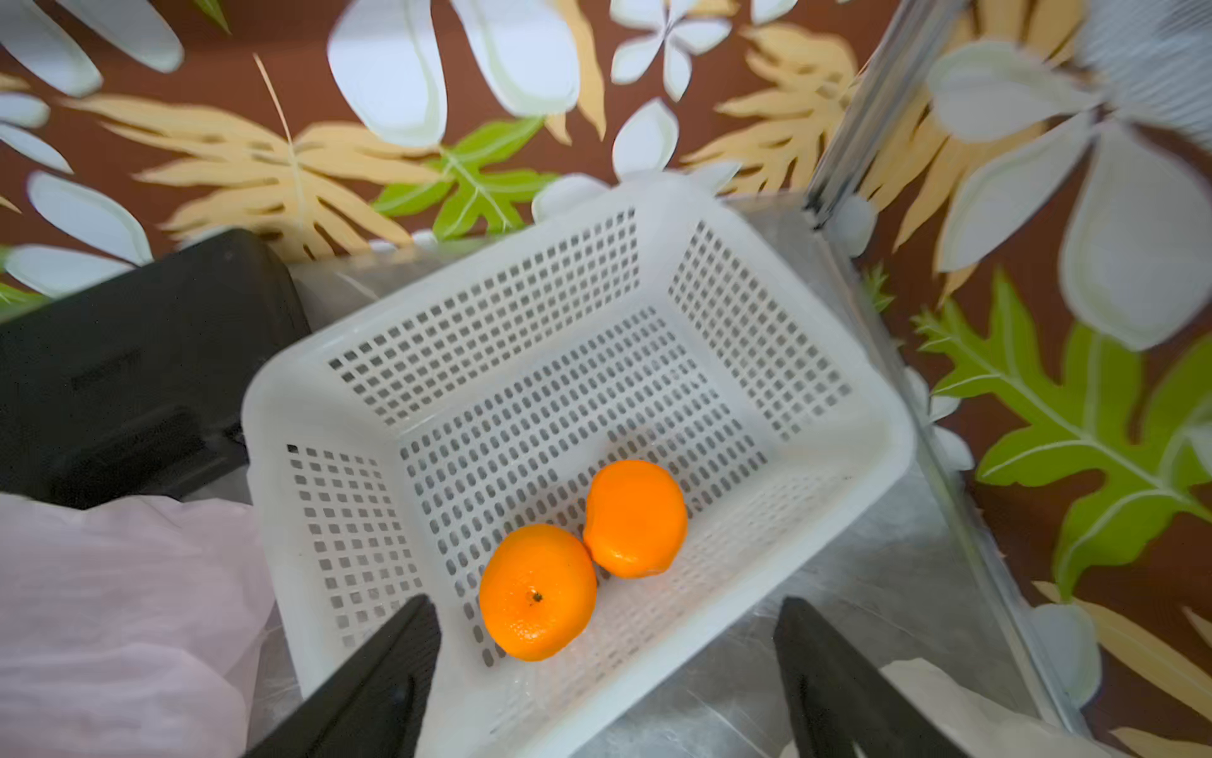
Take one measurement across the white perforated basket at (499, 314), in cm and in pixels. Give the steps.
Physical size ≈ 36.0 cm
Opposite edges: (293, 662), (785, 261)
Size in pixels = √((785 − 293)² + (662 − 261)²) = 635 px
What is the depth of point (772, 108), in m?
0.41
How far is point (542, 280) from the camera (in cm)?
33.8
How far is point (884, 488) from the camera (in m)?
0.24
